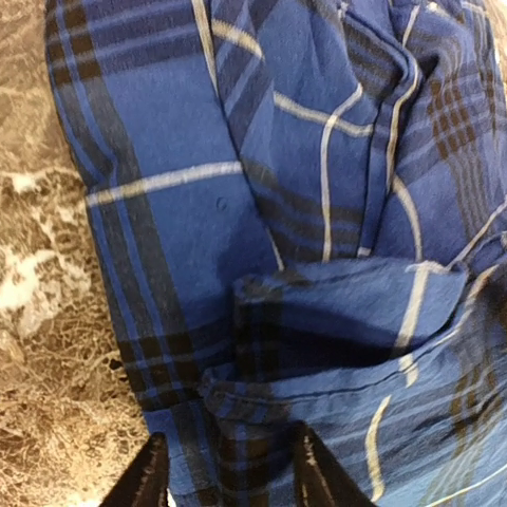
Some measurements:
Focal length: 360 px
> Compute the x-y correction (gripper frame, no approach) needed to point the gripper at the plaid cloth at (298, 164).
right by 2.4 cm, up by 6.5 cm
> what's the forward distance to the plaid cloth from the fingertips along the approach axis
6.8 cm
